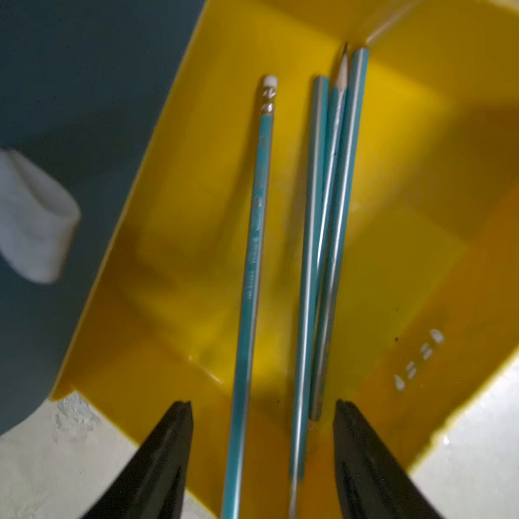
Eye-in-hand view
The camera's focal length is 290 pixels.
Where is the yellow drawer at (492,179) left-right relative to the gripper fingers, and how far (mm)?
Right 93 mm
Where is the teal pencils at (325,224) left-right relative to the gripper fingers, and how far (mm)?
Right 27 mm
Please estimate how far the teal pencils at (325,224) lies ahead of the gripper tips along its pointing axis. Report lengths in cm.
6.4 cm
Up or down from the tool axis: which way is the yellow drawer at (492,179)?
Up
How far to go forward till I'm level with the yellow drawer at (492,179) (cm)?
5.8 cm
